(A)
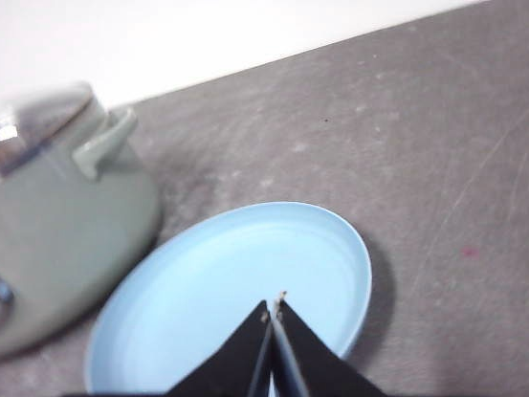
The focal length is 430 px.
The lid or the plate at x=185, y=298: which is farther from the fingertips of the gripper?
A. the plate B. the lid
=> B
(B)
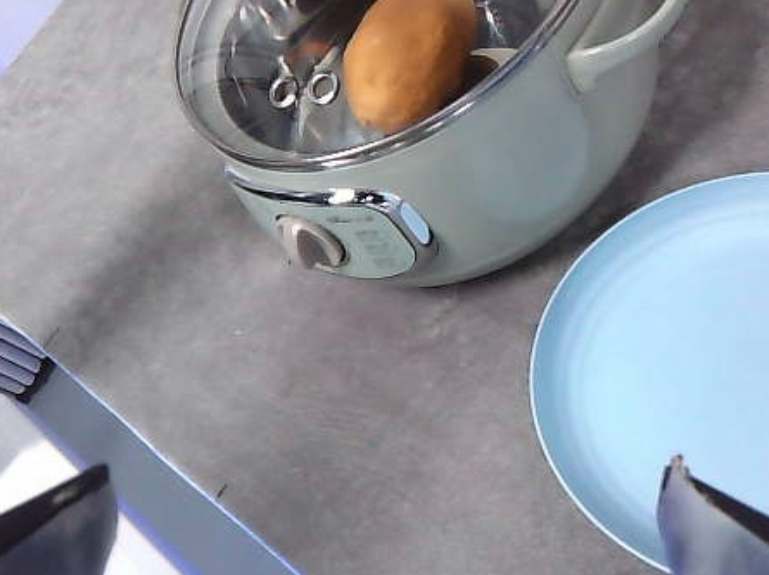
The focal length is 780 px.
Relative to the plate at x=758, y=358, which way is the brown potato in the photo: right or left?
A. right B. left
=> B
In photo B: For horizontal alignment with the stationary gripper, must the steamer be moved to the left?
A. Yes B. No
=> A
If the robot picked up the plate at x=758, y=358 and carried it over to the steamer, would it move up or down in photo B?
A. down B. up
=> B
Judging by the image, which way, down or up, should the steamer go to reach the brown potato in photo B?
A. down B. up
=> B
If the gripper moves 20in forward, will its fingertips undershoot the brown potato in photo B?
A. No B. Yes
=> A
